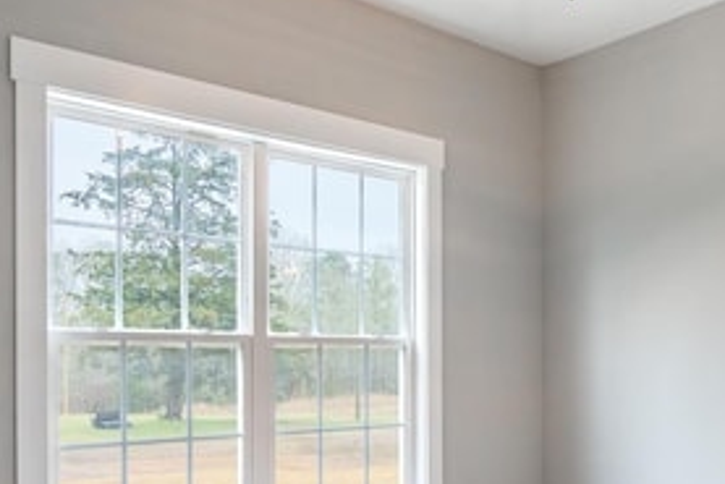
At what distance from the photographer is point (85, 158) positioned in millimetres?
3194

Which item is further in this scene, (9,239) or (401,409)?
(401,409)

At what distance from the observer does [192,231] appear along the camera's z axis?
11.0ft

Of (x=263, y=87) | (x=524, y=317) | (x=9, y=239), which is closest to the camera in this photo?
(x=9, y=239)

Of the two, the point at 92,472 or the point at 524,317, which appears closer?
the point at 92,472

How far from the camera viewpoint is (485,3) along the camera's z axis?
3713 millimetres

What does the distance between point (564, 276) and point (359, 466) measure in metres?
1.47

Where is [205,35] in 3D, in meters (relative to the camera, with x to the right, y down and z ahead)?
(-0.58, -0.79, 3.38)

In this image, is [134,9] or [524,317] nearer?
[134,9]

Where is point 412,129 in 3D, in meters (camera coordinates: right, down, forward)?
(0.26, -0.53, 3.91)

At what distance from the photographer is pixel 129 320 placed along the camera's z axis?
10.4ft

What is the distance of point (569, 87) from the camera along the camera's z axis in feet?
13.9

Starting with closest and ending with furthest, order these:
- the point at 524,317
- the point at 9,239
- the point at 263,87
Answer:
the point at 9,239, the point at 263,87, the point at 524,317

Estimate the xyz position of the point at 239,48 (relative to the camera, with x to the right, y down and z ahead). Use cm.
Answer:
(-46, -77, 346)

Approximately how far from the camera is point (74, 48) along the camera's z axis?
3119 millimetres

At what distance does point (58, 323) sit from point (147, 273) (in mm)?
361

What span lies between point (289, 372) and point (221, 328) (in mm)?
354

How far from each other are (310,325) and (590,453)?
5.18 ft

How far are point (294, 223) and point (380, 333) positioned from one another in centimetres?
67

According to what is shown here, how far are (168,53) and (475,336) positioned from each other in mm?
1880

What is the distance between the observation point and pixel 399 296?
389 cm

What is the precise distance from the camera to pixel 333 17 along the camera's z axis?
3.72 metres

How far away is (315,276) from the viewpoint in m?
3.65
